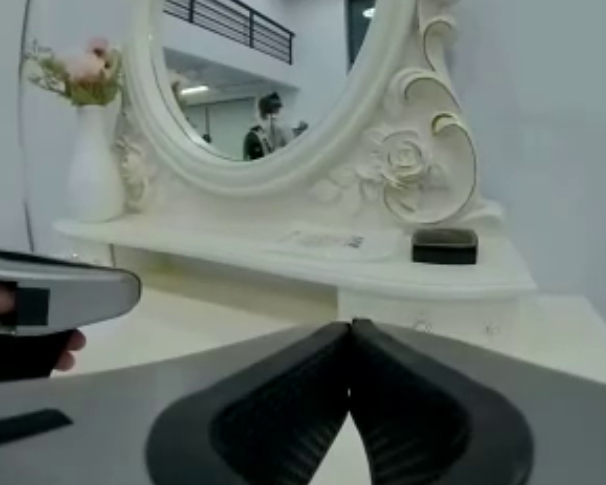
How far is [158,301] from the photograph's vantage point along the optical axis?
17.87 inches

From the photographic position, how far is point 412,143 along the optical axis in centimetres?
33.1

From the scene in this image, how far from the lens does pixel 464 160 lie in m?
0.318

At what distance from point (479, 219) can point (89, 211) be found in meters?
0.607

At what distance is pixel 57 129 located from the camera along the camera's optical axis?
74.7 centimetres

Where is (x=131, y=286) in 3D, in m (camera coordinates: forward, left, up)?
(0.189, 0.104, -0.029)

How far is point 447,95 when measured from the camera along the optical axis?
0.305 m

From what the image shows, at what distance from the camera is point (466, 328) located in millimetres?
264

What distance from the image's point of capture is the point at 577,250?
1.100 feet

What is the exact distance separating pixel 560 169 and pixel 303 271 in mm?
345

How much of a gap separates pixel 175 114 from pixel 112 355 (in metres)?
0.393

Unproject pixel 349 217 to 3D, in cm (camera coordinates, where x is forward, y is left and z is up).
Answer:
(40.8, -5.9, 3.1)

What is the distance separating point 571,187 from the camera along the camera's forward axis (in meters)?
0.318

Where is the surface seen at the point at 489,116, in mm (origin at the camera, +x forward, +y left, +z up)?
(338, -239, 154)

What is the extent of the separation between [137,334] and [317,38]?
17.83 inches

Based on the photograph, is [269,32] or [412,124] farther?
[269,32]

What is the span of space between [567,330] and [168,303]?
0.498m

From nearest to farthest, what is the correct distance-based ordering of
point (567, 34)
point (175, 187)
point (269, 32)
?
1. point (567, 34)
2. point (269, 32)
3. point (175, 187)

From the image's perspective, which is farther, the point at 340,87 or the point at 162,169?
the point at 162,169

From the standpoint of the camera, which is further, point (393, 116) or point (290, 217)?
point (290, 217)

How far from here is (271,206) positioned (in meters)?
0.455

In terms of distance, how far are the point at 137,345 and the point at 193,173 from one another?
26.4cm

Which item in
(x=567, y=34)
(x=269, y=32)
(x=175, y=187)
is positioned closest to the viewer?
(x=567, y=34)
